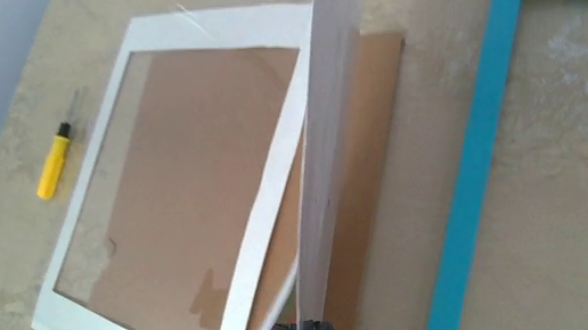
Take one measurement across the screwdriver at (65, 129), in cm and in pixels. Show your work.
True size ≈ 14.9 cm
Edges: (42, 198), (78, 92)
Size in the image = √((78 - 42)² + (198 - 92)²) = 112 px
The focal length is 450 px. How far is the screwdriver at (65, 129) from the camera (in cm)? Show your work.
Depth = focal length × true size / size in the image = 450 × 14.9 / 112 = 59.9 cm
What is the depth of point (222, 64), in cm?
47.3
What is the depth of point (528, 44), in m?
0.331
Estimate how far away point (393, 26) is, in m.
0.389
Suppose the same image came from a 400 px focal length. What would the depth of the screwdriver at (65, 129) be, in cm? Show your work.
Depth = focal length × true size / size in the image = 400 × 14.9 / 112 = 53.2 cm
